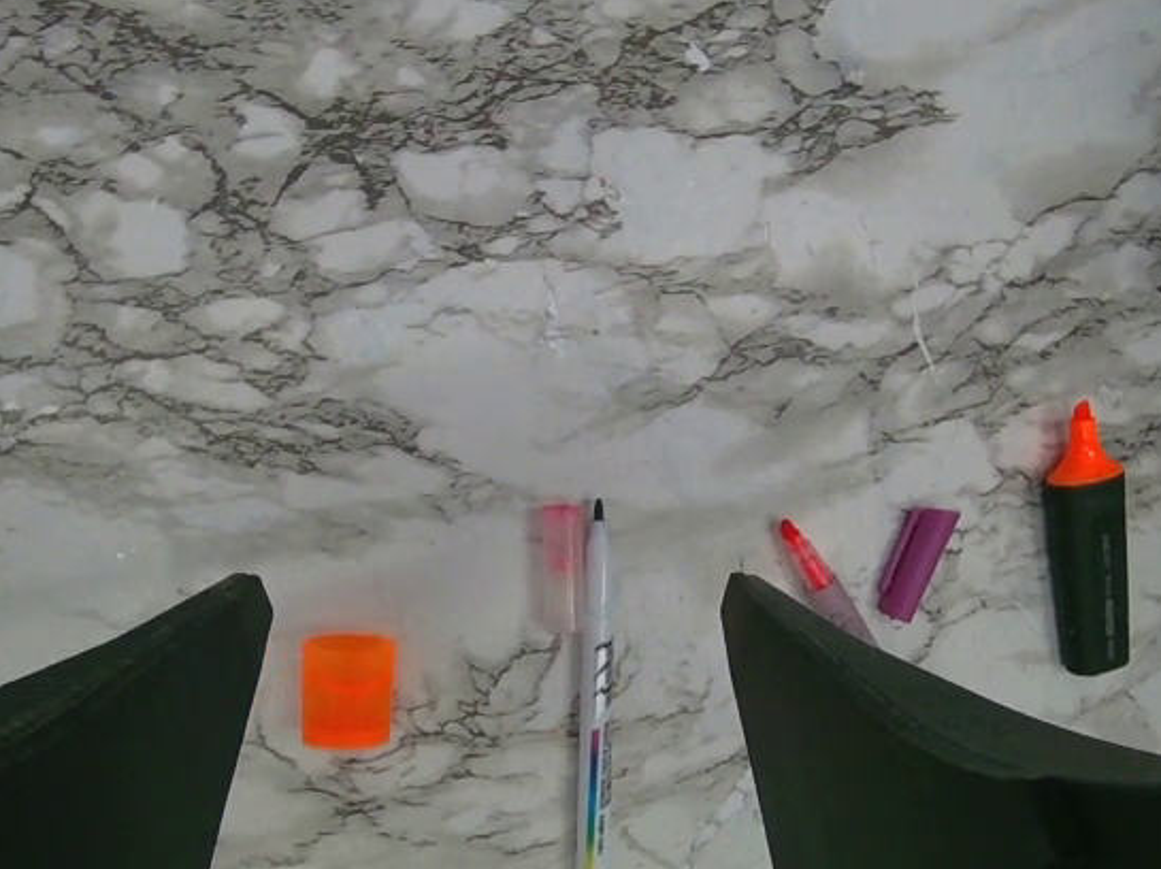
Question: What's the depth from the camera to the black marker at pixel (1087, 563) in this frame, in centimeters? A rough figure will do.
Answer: Estimated at 29cm.

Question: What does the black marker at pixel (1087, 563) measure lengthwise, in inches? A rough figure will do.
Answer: About 4in.

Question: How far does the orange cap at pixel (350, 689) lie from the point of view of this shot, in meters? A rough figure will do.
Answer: Maybe 0.24m.

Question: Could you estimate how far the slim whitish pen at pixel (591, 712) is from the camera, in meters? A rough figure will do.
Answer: Looks like 0.26m.

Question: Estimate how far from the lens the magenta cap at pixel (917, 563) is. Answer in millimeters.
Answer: Approximately 283mm.

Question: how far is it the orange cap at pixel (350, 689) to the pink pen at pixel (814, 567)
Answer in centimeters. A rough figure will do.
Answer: Somewhere around 15cm.

